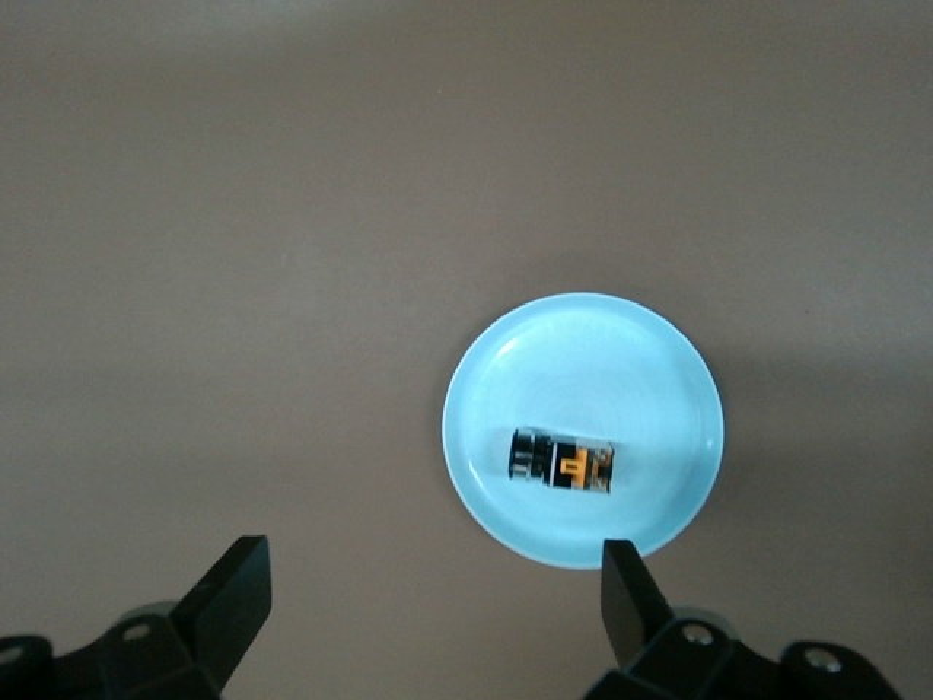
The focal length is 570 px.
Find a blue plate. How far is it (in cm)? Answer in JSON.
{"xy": [580, 365], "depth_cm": 39.0}
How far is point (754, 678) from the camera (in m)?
0.099
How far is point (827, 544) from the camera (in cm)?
37.7
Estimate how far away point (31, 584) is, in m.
0.452
